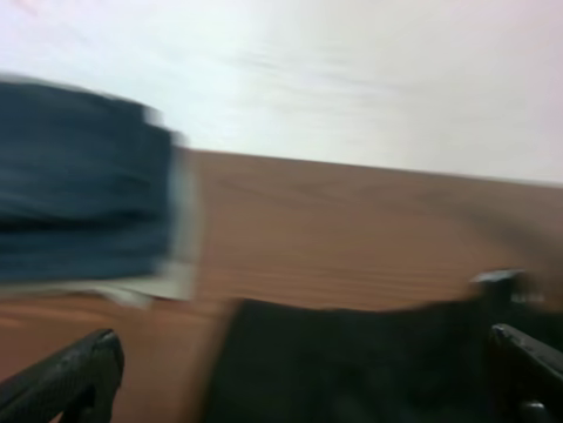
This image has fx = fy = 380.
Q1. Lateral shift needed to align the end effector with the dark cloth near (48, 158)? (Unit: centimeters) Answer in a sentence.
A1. The horizontal offset in the image from the tool tip to the dark cloth near (48, 158) is 23 cm to the left.

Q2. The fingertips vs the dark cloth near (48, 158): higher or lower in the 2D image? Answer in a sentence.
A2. In the 2D image, the fingertips appear lower than the dark cloth near (48, 158).

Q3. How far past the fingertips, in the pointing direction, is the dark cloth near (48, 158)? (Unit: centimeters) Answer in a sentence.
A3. Looking down the gripper's axis, the fingertips are behind the dark cloth near (48, 158) by 25 cm.

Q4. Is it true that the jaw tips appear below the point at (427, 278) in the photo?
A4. Yes.

